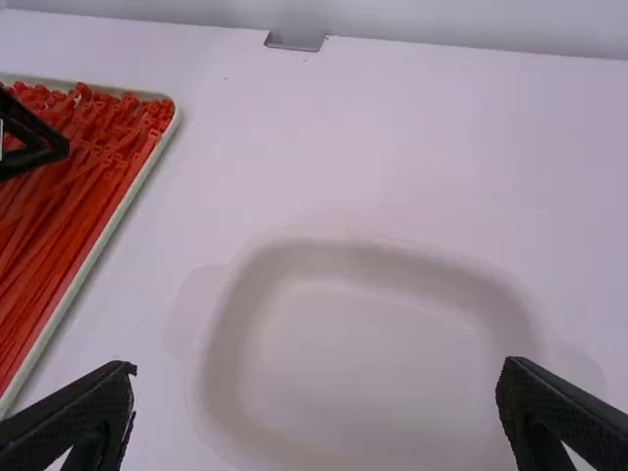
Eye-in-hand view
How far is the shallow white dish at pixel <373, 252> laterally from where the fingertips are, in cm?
3.6 cm right.
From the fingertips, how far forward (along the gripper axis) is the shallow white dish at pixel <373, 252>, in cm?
Around 15.2 cm.
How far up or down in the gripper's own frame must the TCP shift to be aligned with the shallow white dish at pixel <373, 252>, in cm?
4.4 cm down.
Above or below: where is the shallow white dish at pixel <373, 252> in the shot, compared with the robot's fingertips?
Above.
